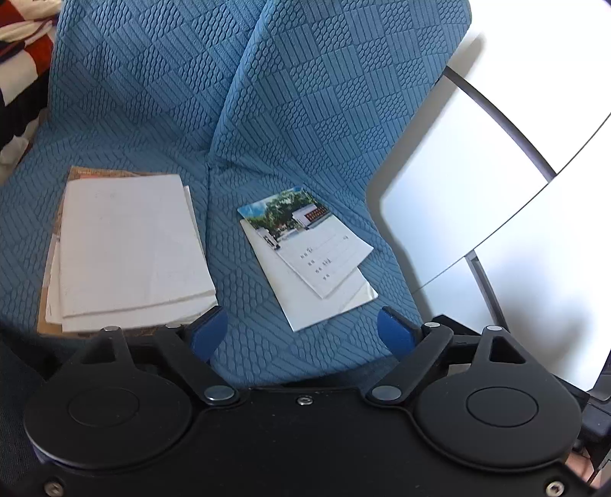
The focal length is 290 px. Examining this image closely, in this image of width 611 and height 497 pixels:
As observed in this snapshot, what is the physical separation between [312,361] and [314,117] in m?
0.396

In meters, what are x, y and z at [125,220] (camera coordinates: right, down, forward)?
(-0.214, -0.027, 0.286)

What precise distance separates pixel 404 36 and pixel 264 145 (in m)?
0.326

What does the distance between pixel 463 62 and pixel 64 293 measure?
79.6cm

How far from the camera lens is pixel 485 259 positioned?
0.472 meters

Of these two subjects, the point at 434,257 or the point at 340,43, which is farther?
the point at 434,257

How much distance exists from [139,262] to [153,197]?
102 millimetres

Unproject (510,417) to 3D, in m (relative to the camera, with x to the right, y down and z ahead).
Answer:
(0.045, 0.039, 0.042)

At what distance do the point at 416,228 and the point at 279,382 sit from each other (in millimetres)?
468

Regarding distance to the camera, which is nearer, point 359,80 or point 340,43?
point 340,43

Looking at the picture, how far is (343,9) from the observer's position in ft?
1.055

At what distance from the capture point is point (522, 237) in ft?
1.325

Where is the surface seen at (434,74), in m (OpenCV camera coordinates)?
(0.248, -0.326, 0.438)

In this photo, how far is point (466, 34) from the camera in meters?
0.444

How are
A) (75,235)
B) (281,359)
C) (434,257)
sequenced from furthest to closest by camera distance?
(434,257), (281,359), (75,235)

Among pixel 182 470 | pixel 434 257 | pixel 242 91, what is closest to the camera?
pixel 182 470

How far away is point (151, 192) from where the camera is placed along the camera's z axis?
12.94 inches

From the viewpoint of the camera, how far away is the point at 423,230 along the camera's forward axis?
601 millimetres

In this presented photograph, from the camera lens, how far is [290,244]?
0.447 metres

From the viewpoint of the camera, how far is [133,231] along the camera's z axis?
28.3cm

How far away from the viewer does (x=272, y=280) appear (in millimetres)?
395

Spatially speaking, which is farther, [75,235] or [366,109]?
[366,109]

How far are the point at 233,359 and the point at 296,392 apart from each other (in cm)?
27.5
